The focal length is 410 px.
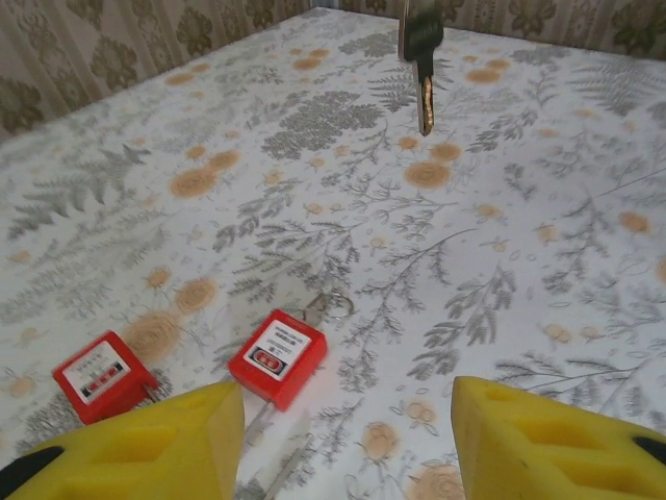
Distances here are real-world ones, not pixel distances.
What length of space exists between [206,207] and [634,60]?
20.85 inches

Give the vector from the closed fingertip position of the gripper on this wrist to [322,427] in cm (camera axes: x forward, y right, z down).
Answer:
(12.3, -1.0, 6.1)

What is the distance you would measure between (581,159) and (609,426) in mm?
360

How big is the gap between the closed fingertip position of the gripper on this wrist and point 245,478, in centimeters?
14.4

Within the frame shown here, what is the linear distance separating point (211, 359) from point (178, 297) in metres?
0.06

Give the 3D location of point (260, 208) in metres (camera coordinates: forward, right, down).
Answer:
(0.352, -0.066, -0.036)

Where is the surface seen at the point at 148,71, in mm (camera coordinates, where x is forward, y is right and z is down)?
(614, -288, -274)

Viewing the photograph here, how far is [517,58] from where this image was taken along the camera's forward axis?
52.2cm

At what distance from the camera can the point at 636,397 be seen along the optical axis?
0.21 metres

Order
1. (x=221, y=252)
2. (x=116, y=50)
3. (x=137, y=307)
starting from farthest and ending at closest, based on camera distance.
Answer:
(x=116, y=50), (x=221, y=252), (x=137, y=307)

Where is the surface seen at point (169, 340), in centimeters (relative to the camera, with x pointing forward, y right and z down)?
(26.5, -11.0, 5.9)

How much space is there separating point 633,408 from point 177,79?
0.62m

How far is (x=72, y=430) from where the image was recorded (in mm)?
227

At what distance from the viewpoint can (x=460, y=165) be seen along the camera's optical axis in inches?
14.61

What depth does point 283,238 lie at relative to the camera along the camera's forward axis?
32.4cm

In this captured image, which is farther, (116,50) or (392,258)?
(116,50)

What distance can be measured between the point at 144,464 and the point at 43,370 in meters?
0.26

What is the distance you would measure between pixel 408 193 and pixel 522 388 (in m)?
0.18

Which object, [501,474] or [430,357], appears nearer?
[501,474]

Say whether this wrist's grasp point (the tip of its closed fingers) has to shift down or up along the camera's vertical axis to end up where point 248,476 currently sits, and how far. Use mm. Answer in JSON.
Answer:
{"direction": "down", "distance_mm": 80}

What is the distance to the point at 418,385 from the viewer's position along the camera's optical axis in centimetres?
22.9

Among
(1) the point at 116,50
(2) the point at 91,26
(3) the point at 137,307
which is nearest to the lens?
(3) the point at 137,307

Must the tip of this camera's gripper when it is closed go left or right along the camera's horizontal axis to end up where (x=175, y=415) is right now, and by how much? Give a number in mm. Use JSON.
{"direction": "left", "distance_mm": 32}

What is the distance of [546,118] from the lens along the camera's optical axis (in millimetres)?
415

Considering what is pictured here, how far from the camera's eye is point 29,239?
1.148 feet

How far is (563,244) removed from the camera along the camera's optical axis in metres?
0.29

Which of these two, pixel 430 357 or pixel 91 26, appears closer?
pixel 430 357
